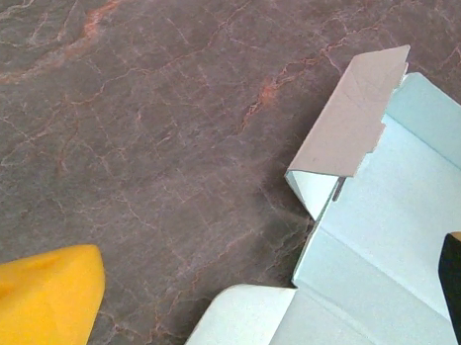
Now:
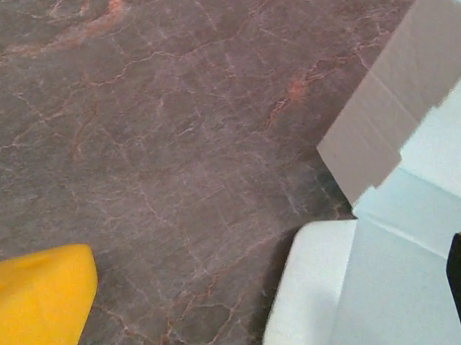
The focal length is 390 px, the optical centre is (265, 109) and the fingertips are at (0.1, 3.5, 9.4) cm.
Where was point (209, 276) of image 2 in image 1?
[192, 272]
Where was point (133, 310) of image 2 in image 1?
[122, 309]
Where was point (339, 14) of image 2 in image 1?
[307, 18]
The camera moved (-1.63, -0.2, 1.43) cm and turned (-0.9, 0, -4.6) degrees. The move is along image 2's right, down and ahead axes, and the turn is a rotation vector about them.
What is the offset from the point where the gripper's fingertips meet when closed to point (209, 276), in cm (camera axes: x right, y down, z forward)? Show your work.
Same point in image 1: (192, 272)
Lens distortion: small
With the camera's turn undone = (192, 272) rotated by (0.9, 0, 4.6) degrees = (180, 259)
Parallax in x = 180 - 209 = -29 px
Pixels from centre = 180 - 265 = -85 px
Depth = (focal length * move right - pixels from centre * move ahead) / parallax = (390 * (-1.63) - (-85) * 1.43) / (-29) = (-635.7 - (-121.55)) / (-29) = -514.15 / (-29) = 17.7 cm
Right of the camera = (x - centre x) * depth / focal length = (209 - 265) * 17.7 / 390 = -2.5 cm
Down from the camera = (y - centre y) * depth / focal length = (276 - 109) * 17.7 / 390 = 7.6 cm
Offset = (right, down, depth) - fingertips = (-2.5, 7.6, 17.7) - (0.1, 3.5, 9.4) = (-2.6, 4.1, 8.3) cm
Between the fingers? no
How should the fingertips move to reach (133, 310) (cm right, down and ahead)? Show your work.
Same point in image 1: (122, 309)
Lens distortion: small
With the camera's turn undone = (122, 309) rotated by (0.9, 0, 4.6) degrees = (108, 289)
Parallax in x = 108 - 133 = -25 px
Pixels from centre = 108 - 265 = -157 px
Depth = (focal length * move right - pixels from centre * move ahead) / parallax = (390 * (-1.63) - (-157) * 1.43) / (-25) = (-635.7 - (-224.51)) / (-25) = -411.19 / (-25) = 16.4 cm
Right of the camera ~ -5.6 cm
Down from the camera ~ 8.6 cm
Offset = (right, down, depth) - fingertips = (-5.6, 8.6, 16.4) - (0.1, 3.5, 9.4) = (-5.7, 5.1, 7.0) cm
Between the fingers? no
